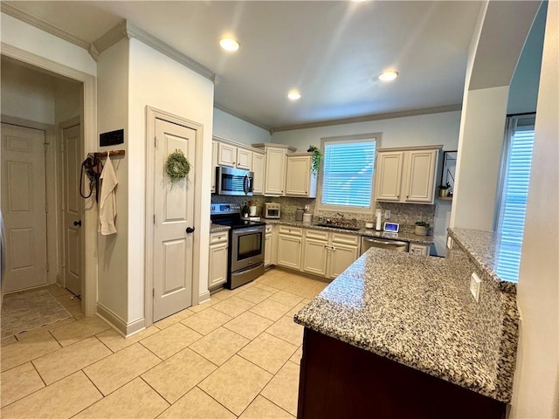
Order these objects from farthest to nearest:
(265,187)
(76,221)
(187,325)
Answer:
1. (265,187)
2. (76,221)
3. (187,325)

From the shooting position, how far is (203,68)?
2670 mm

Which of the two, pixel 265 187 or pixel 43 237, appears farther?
pixel 265 187

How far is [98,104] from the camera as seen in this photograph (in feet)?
7.89

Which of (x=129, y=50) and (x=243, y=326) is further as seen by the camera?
(x=243, y=326)

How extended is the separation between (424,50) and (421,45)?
0.09 m

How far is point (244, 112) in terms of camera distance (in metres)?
4.19

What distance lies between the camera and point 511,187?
2.95m

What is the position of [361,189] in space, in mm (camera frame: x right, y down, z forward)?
(1439, -346, 4246)

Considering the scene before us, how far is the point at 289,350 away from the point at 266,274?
2.00m

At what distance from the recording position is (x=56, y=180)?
3221 mm

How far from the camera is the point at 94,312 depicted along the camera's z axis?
102 inches

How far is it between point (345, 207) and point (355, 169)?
69cm

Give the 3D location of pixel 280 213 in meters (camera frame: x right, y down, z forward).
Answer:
(0.03, 0.08, 5.05)

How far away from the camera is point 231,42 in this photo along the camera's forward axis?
2.21 meters

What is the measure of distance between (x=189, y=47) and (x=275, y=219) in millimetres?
3059

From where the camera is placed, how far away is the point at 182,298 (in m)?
2.74

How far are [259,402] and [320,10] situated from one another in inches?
111

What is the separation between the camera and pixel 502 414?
2.20 ft

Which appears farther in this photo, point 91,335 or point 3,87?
point 3,87

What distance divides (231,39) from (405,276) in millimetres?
2398

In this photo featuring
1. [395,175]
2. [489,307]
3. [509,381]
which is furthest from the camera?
[395,175]

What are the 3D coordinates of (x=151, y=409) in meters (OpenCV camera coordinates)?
(-0.82, 1.28, 1.54)
